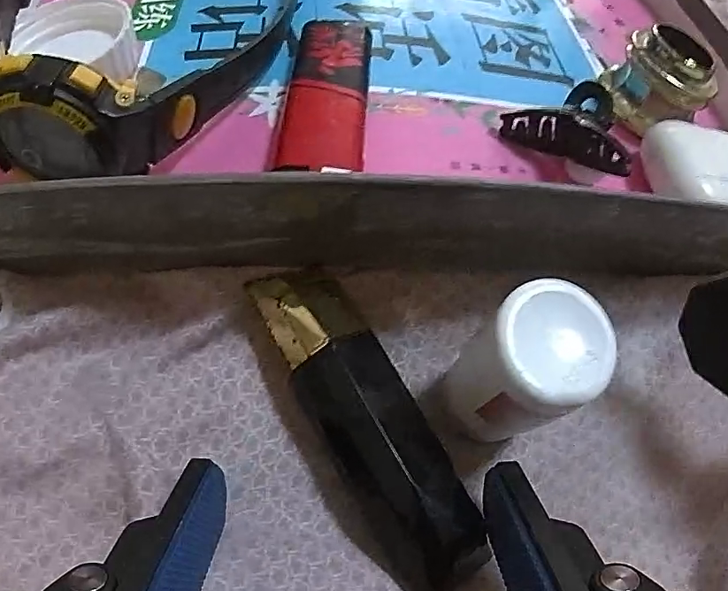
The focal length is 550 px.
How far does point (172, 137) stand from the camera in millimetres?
127

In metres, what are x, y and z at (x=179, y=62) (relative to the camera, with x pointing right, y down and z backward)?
(-0.060, -0.077, -0.161)

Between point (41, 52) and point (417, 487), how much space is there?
0.561ft

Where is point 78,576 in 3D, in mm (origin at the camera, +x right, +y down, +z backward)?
(-45, 44, -70)

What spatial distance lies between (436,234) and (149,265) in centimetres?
7.1

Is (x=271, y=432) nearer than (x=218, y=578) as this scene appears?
No

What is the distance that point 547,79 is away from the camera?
181 millimetres

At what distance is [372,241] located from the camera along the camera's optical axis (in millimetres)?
128

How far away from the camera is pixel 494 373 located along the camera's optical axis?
0.103 m

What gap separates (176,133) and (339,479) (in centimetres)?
9.3

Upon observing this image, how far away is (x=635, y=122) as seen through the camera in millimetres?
169

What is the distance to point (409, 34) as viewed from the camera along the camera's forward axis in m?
0.179

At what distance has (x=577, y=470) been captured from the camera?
128 millimetres

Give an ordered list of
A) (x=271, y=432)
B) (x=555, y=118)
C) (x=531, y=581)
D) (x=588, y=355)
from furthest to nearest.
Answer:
(x=555, y=118), (x=271, y=432), (x=588, y=355), (x=531, y=581)

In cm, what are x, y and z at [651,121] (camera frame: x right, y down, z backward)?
(9.9, -6.2, -16.4)

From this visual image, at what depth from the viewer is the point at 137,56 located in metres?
0.161

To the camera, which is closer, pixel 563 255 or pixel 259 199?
pixel 259 199

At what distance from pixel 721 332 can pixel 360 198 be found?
2.89 inches

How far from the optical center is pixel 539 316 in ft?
0.341

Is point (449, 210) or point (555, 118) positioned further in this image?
point (555, 118)

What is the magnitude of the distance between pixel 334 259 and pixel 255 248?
2.0cm

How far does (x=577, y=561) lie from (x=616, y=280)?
0.097 m

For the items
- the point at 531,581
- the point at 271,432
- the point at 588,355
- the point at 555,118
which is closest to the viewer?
the point at 531,581
